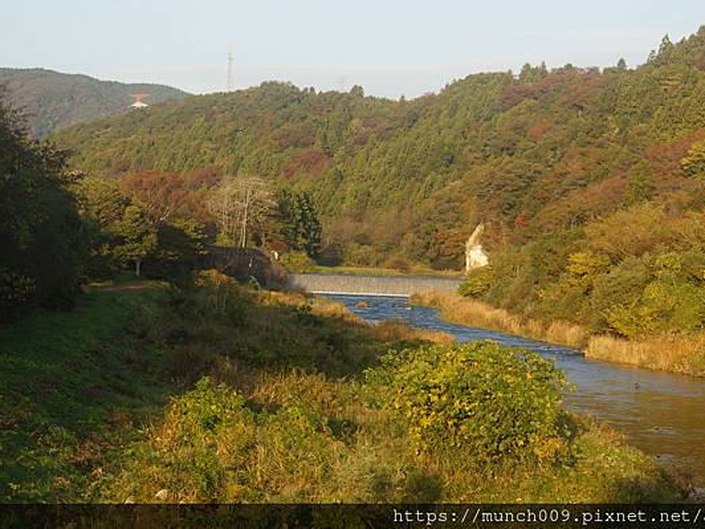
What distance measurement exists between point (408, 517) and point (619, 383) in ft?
67.4

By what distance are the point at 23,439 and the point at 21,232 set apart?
309 inches

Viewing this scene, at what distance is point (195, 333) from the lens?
2757cm

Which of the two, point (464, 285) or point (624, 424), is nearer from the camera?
point (624, 424)

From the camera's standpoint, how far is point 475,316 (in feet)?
187

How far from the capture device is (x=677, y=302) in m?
40.4

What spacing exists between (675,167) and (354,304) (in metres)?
29.1

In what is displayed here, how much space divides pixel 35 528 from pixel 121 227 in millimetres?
35944

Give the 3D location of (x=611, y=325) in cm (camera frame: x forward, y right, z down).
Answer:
(4302, 1255, 295)

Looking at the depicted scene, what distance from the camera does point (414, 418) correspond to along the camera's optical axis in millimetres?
14366

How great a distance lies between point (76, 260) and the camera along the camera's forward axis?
90.4 feet

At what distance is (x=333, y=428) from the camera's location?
1564 cm

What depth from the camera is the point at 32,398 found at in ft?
48.8

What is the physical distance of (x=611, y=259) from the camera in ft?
168

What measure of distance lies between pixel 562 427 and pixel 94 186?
35811 mm

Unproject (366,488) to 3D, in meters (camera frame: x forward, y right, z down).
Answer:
(11.45, 0.18, 2.87)

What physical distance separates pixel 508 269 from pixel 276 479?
5424 cm

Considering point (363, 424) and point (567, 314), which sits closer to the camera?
point (363, 424)

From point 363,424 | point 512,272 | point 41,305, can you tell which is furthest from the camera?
point 512,272

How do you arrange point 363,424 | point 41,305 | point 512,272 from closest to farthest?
point 363,424 < point 41,305 < point 512,272

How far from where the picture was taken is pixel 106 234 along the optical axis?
1653 inches

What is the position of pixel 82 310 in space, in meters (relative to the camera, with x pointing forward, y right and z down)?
(27.60, -8.28, 1.43)
